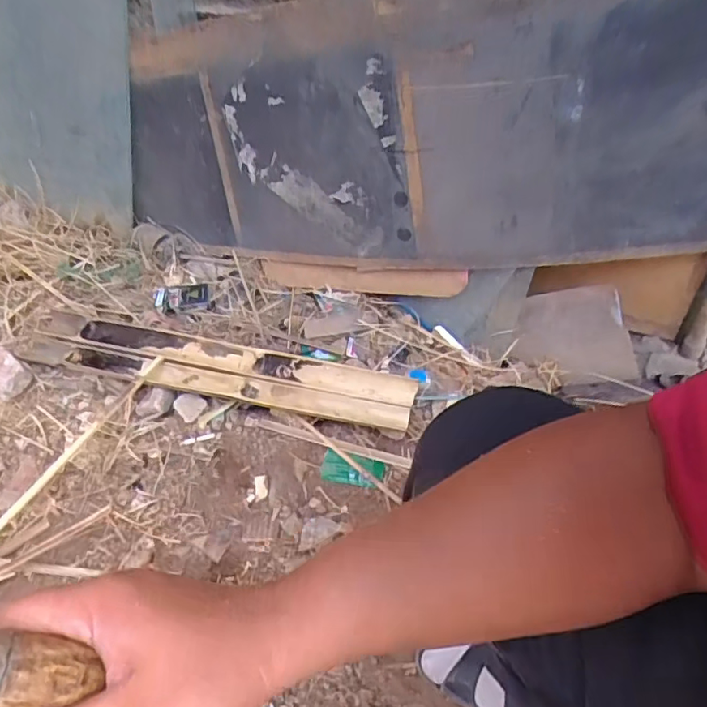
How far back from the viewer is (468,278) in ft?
3.368

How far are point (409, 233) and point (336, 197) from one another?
15.5 centimetres

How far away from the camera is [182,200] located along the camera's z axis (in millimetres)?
1230

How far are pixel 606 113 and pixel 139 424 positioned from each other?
911 millimetres

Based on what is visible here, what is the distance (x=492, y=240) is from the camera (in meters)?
0.976

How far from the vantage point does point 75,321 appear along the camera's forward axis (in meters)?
1.117

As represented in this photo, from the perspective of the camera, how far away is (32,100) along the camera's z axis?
1308mm

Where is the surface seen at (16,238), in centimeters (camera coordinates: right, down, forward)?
(-75.6, -25.8, 127.6)

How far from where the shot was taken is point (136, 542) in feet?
2.761

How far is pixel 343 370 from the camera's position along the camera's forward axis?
99.5 cm

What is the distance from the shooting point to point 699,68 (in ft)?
2.576

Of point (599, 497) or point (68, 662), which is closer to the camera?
point (68, 662)

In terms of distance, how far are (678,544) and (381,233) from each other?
0.801m

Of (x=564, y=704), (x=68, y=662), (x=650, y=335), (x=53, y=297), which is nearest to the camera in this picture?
(x=68, y=662)

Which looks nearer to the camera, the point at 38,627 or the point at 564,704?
the point at 38,627

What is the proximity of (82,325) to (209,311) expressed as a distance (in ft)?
0.793

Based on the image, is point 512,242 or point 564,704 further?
point 512,242

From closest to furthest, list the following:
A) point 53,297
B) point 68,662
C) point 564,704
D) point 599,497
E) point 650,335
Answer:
1. point 68,662
2. point 599,497
3. point 564,704
4. point 650,335
5. point 53,297

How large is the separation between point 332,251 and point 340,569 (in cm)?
86.7

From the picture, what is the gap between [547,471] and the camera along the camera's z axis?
291mm

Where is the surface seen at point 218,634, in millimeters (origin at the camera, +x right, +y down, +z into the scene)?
(-58, 120, 243)

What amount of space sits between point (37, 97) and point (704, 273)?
56.62 inches

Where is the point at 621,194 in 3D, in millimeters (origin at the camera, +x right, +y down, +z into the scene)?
(414, -246, 878)
